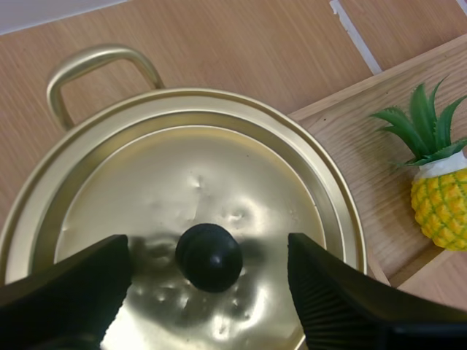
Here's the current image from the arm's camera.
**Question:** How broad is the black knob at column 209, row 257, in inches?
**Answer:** 1.2

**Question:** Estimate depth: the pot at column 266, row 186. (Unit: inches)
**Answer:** 6.0

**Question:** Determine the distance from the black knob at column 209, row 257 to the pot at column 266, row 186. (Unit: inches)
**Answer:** 2.3

